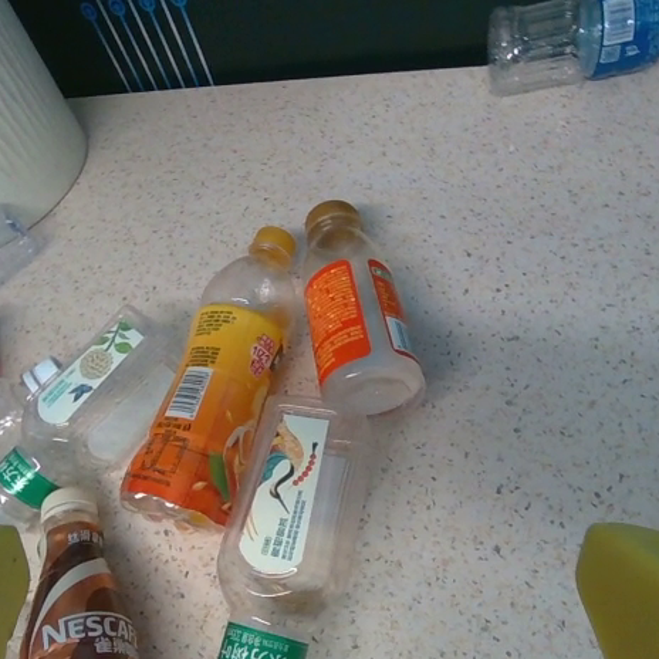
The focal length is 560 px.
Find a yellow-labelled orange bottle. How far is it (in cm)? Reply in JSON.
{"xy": [183, 476], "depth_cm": 28.3}
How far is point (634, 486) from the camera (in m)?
0.28
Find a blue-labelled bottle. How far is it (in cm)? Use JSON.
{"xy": [550, 43], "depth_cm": 41.6}
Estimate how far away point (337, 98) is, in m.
0.52
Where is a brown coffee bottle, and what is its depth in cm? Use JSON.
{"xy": [80, 635], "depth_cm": 26.1}
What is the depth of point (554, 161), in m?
0.41
